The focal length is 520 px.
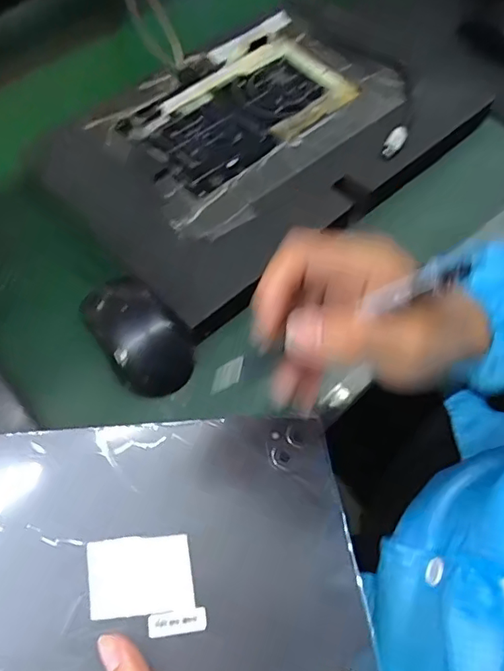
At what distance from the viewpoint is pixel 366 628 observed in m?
0.292

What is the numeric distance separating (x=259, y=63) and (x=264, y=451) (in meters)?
0.430

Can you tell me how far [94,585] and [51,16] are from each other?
0.802m

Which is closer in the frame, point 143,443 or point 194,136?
point 143,443

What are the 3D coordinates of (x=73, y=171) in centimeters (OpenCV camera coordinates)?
(-15.9, -14.5, 47.2)

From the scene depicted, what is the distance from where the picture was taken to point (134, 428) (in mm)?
312

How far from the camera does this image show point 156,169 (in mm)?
476

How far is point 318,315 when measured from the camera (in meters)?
0.256

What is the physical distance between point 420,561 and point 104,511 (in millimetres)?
233

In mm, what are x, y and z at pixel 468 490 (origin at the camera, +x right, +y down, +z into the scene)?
(171, 124, 414)

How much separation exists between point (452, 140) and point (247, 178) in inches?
8.32

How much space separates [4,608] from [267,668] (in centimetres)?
14.6

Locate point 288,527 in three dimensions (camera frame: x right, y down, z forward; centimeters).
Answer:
(2.2, 12.0, 31.8)

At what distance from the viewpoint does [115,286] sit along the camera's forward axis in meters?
0.420

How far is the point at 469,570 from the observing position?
318mm

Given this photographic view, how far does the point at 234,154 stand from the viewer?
49.4 centimetres

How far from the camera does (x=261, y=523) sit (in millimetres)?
319

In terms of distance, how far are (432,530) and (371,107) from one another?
1.291 ft

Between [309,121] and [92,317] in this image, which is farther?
[309,121]

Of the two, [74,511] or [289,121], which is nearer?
[74,511]

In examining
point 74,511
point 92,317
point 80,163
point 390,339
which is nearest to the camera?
point 390,339

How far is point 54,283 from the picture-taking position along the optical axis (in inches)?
17.05

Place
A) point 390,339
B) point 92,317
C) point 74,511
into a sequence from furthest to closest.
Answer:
point 92,317 > point 74,511 > point 390,339
